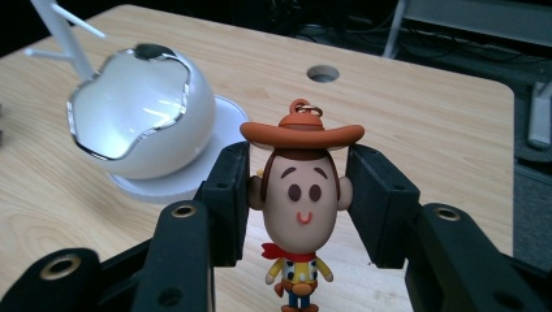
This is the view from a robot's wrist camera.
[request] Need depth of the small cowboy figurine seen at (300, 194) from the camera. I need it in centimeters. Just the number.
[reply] 8.7
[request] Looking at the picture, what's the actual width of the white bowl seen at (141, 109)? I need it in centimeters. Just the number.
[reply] 12.0
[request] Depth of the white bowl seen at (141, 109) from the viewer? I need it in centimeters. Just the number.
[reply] 29.7
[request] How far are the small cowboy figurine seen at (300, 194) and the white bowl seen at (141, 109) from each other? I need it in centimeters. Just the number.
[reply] 26.4
